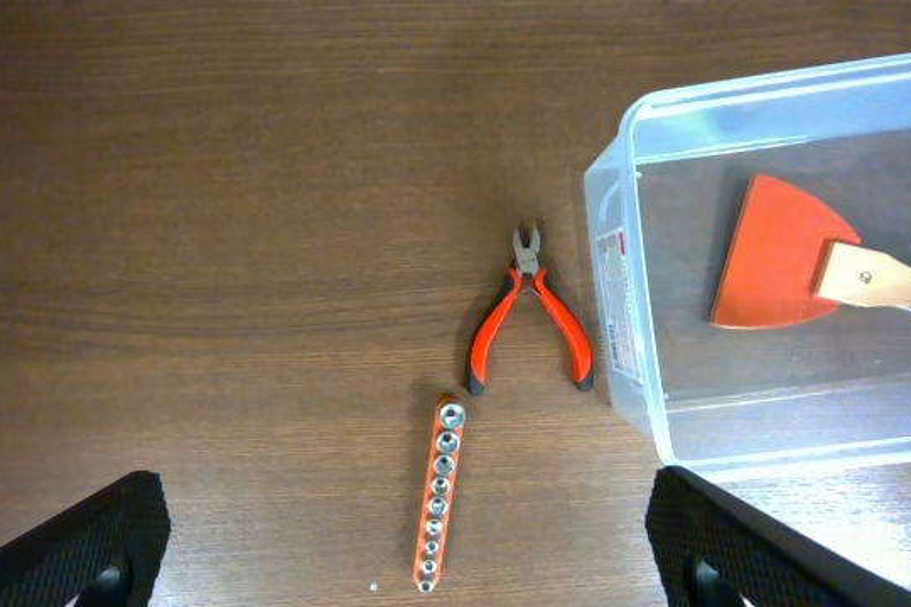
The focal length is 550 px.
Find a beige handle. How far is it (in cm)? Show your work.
Location: (869, 279)
Edge pixels: (881, 306), (892, 258)
Apparent span = √((892 - 881)² + (306 - 258)²) = 49 px
True span ≈ 2.9 cm
Distance from the camera = focal length × true span / apparent span = 550 × 2.9 / 49 = 32.6 cm
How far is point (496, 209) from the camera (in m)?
0.36
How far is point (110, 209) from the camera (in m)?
0.36
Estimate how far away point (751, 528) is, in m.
0.07
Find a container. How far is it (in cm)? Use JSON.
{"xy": [817, 395], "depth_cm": 35.3}
